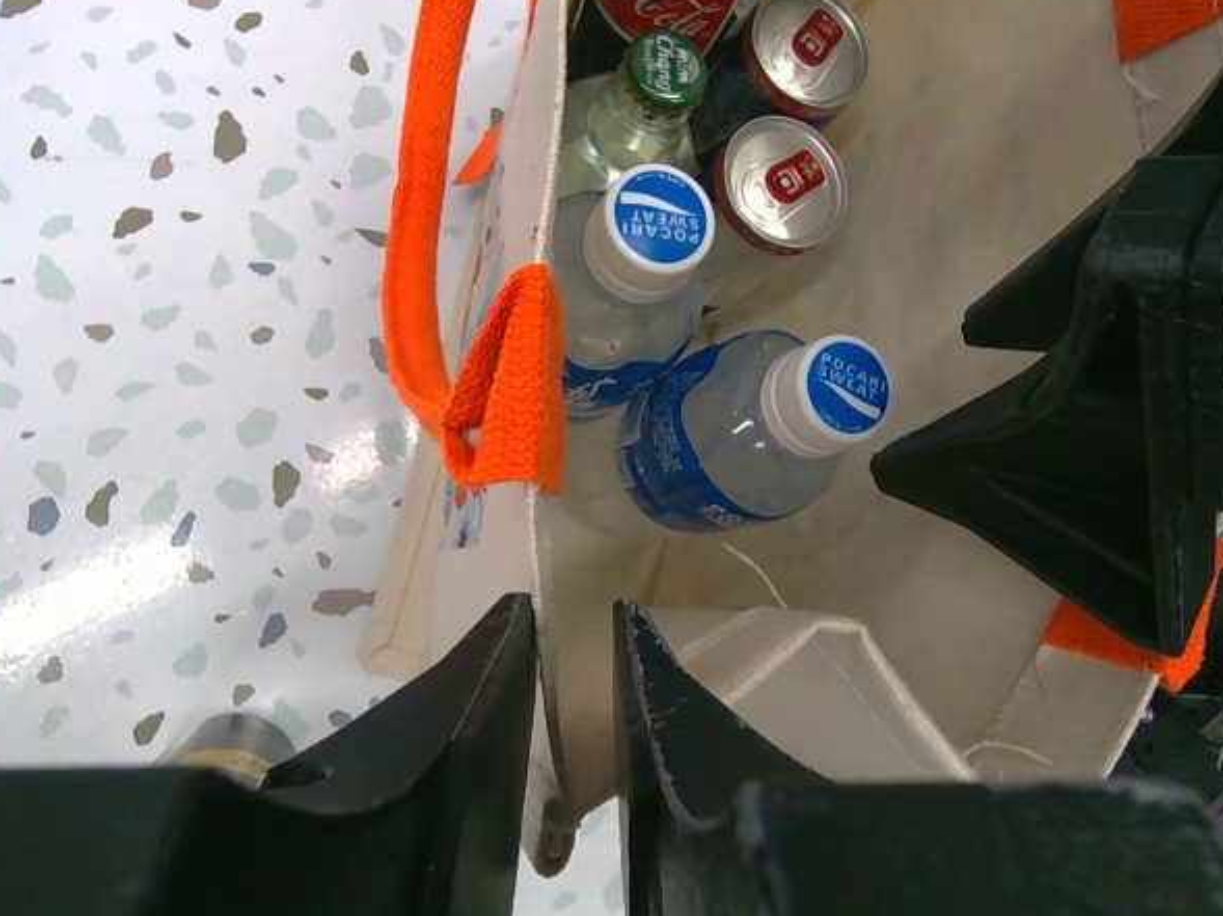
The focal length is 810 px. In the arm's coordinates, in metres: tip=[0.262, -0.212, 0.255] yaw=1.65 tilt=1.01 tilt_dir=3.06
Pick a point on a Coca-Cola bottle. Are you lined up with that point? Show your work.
Coca-Cola bottle: pixel (626, 5)
Going straight down, the gripper lands at: (459, 602)
Error right in the image ~ 0.040 m
Error up in the image ~ 0.214 m
Image right, in the arm's axes = (cos(yaw), sin(yaw)) = (cos(1.65), sin(1.65)) = (-0.079, 0.997)
Image up, in the arm's axes = (-sin(yaw), cos(yaw)) = (-0.997, -0.079)
Move = error right * image right + error up * image up = 0.040 * (-0.079, 0.997) + 0.214 * (-0.997, -0.079) = (-0.217, 0.023) m
Goal = tip + move = (0.262, -0.212) + (-0.217, 0.023) = (0.045, -0.189) m
Distance to move = sqrt((-0.217)**2 + 0.023**2) = 0.218 m
Lined up (within 0.02 m)? 0.218 >= 0.02, so no
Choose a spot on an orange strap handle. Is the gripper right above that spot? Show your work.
Orange strap handle: pixel (505, 397)
Going straight down, the gripper lands at: (459, 602)
Error right in the image ~ -0.014 m (as if seen from straight overhead; perspective puts the point's pixel right of the landing spot)
Error up in the image ~ 0.036 m
Image right, in the arm's axes = (cos(yaw), sin(yaw)) = (cos(1.65), sin(1.65)) = (-0.079, 0.997)
Image up, in the arm's axes = (-sin(yaw), cos(yaw)) = (-0.997, -0.079)
Move = error right * image right + error up * image up = -0.014 * (-0.079, 0.997) + 0.036 * (-0.997, -0.079) = (-0.035, -0.017) m
Goal = tip + move = (0.262, -0.212) + (-0.035, -0.017) = (0.227, -0.229) m
Distance to move = sqrt((-0.035)**2 + (-0.017)**2) = 0.039 m
Lined up (within 0.02 m)? 0.039 >= 0.02, so no
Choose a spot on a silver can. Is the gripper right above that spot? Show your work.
Silver can: pixel (777, 185)
Going straight down, the gripper lands at: (459, 602)
Error right in the image ~ 0.101 m
Error up in the image ~ 0.156 m
Image right, in the arm's axes = (cos(yaw), sin(yaw)) = (cos(1.65), sin(1.65)) = (-0.079, 0.997)
Image up, in the arm's axes = (-sin(yaw), cos(yaw)) = (-0.997, -0.079)
Move = error right * image right + error up * image up = 0.101 * (-0.079, 0.997) + 0.156 * (-0.997, -0.079) = (-0.164, 0.088) m
Goal = tip + move = (0.262, -0.212) + (-0.164, 0.088) = (0.098, -0.124) m
Distance to move = sqrt((-0.164)**2 + 0.088**2) = 0.186 m
Lined up (within 0.02 m)? 0.186 >= 0.02, so no
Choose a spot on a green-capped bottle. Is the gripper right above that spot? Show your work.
Green-capped bottle: pixel (626, 119)
Going straight down, the gripper lands at: (459, 602)
Error right in the image ~ 0.037 m
Error up in the image ~ 0.161 m
Image right, in the arm's axes = (cos(yaw), sin(yaw)) = (cos(1.65), sin(1.65)) = (-0.079, 0.997)
Image up, in the arm's axes = (-sin(yaw), cos(yaw)) = (-0.997, -0.079)
Move = error right * image right + error up * image up = 0.037 * (-0.079, 0.997) + 0.161 * (-0.997, -0.079) = (-0.163, 0.024) m
Goal = tip + move = (0.262, -0.212) + (-0.163, 0.024) = (0.099, -0.188) m
Distance to move = sqrt((-0.163)**2 + 0.024**2) = 0.165 m
Lined up (within 0.02 m)? 0.165 >= 0.02, so no
